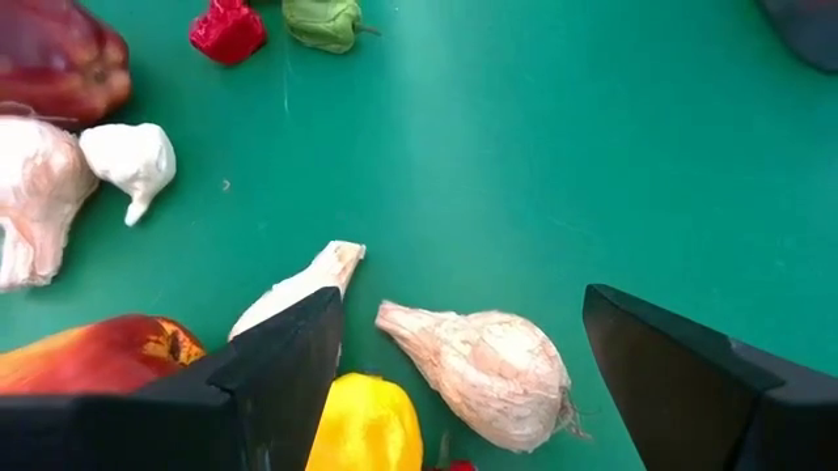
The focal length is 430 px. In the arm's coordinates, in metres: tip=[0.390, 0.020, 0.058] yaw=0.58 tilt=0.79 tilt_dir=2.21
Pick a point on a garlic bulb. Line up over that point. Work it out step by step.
Garlic bulb: at (487, 366)
Spot straight below the gripper: (456, 337)
Gap right in the image ≈ 0.009 m
Gap up in the image ≈ -0.010 m
Image right, in the arm's axes = (cos(yaw), sin(yaw)) = (cos(0.58), sin(0.58)) = (0.836, 0.548)
Image up, in the arm's axes = (-sin(yaw), cos(yaw)) = (-0.548, 0.836)
Move = gap right * image right + gap up * image up = 0.009 * (0.836, 0.548) + (-0.010) * (-0.548, 0.836) = (0.013, -0.003) m
New position = tip + move = (0.390, 0.020) + (0.013, -0.003) = (0.403, 0.017) m
Distance to move = sqrt(0.013^2 + (-0.003)^2) = 0.013 m
Lined up to begin with (within 0.02 m)? 0.013 < 0.02, so yes
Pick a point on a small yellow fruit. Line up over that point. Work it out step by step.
Small yellow fruit: at (364, 421)
Spot straight below the gripper: (456, 337)
Gap right in the image ≈ -0.028 m
Gap up in the image ≈ -0.026 m
Image right, in the arm's axes = (cos(yaw), sin(yaw)) = (cos(0.58), sin(0.58)) = (0.836, 0.548)
Image up, in the arm's axes = (-sin(yaw), cos(yaw)) = (-0.548, 0.836)
Move = gap right * image right + gap up * image up = -0.028 * (0.836, 0.548) + (-0.026) * (-0.548, 0.836) = (-0.009, -0.037) m
New position = tip + move = (0.390, 0.020) + (-0.009, -0.037) = (0.381, -0.017) m
Distance to move = sqrt((-0.009)^2 + (-0.037)^2) = 0.038 m
Lined up to begin with (within 0.02 m)? 0.038 >= 0.02, so no
